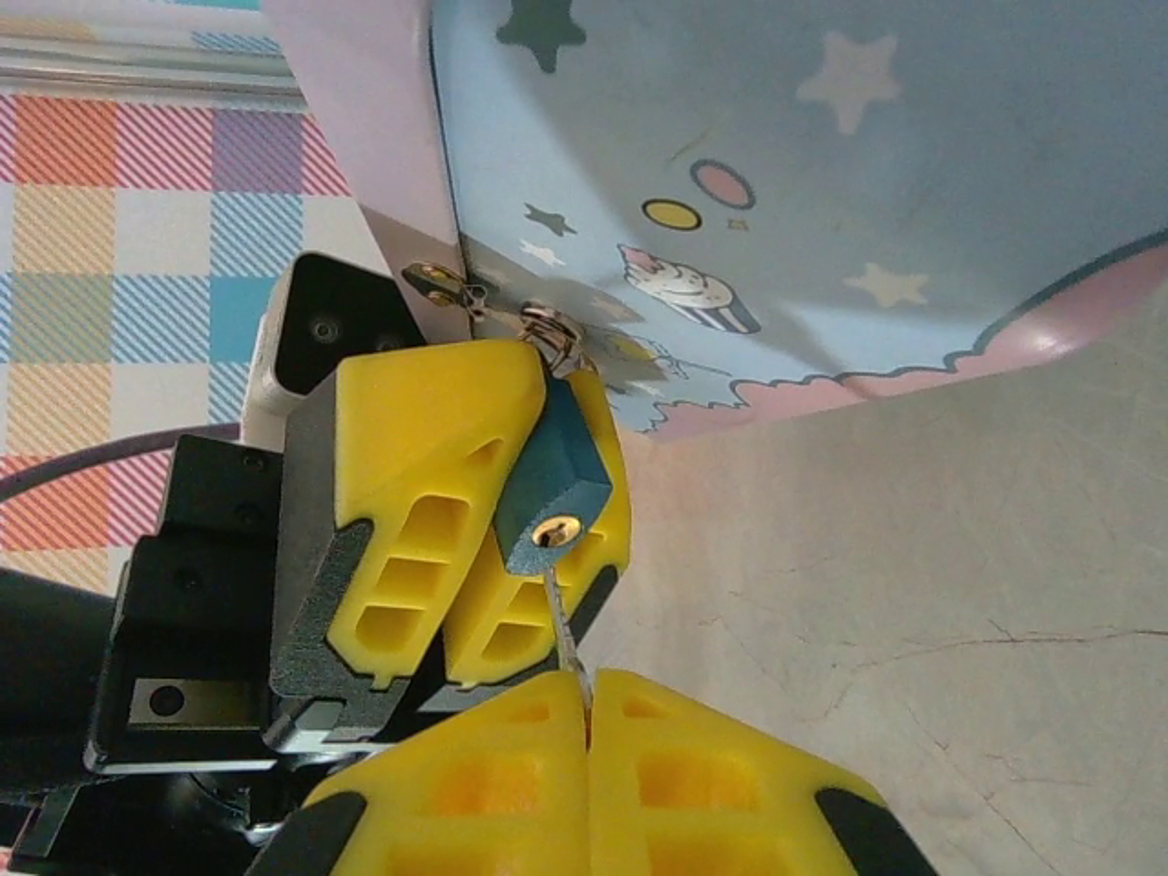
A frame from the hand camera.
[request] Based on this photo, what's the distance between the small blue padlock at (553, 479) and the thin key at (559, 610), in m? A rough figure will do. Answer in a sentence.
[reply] The vector from the small blue padlock at (553, 479) to the thin key at (559, 610) has a length of 0.03 m.
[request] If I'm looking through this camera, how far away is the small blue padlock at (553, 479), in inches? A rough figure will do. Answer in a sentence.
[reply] Along the camera's viewing axis, the small blue padlock at (553, 479) is 4 in out.
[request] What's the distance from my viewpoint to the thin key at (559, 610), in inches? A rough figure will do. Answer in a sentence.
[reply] The thin key at (559, 610) is at a depth of 5 in.
